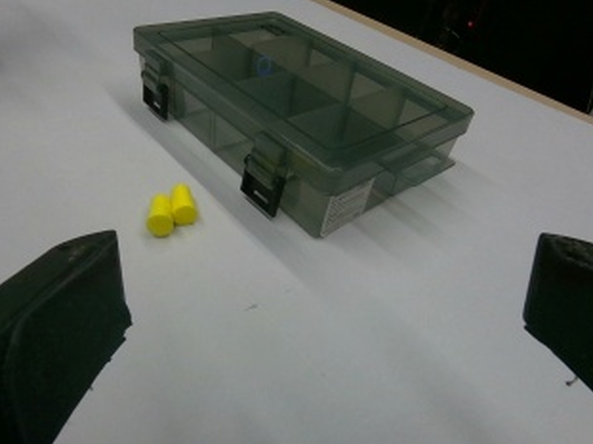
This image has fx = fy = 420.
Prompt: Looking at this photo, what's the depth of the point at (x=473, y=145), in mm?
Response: 325

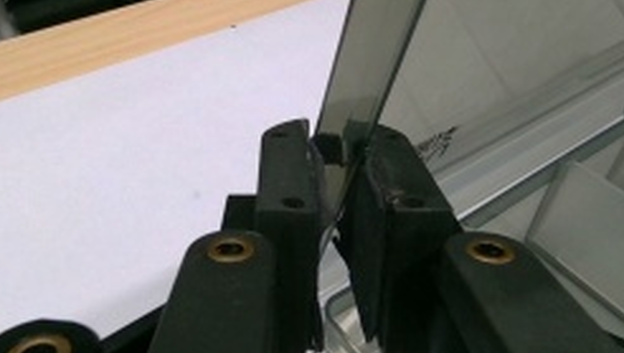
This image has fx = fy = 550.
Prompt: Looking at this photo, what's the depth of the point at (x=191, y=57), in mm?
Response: 294

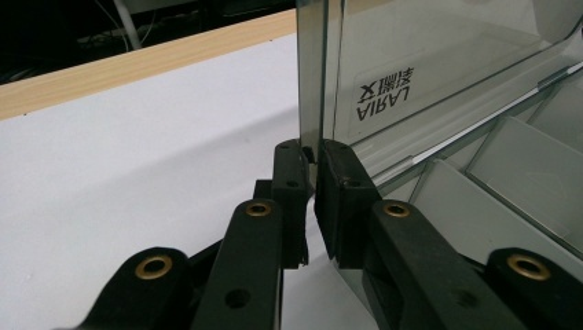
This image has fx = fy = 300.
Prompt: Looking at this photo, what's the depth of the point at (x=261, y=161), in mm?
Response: 176

